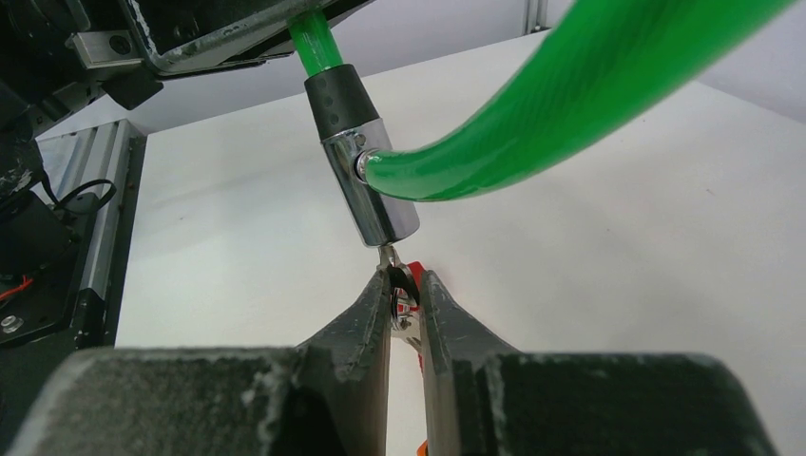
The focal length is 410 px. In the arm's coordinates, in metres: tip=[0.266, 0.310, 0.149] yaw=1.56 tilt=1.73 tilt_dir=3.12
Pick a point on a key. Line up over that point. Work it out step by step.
Key: at (400, 281)
Where the gripper would land: (404, 277)
Offset right in the picture ≈ -0.001 m
Offset up in the picture ≈ -0.005 m
Picture right, in the arm's axes = (cos(yaw), sin(yaw)) = (cos(1.56), sin(1.56)) = (0.011, 1.000)
Picture up, in the arm's axes = (-sin(yaw), cos(yaw)) = (-1.000, 0.011)
Move = offset right · picture right + offset up · picture up = -0.001 · (0.011, 1.000) + (-0.005) · (-1.000, 0.011) = (0.005, -0.001) m
Goal = tip + move = (0.266, 0.310) + (0.005, -0.001) = (0.271, 0.309) m
Distance to move = √(0.005² + (-0.001)²) = 0.005 m
Lined up before moving (within 0.02 m)? 0.005 < 0.02, so yes
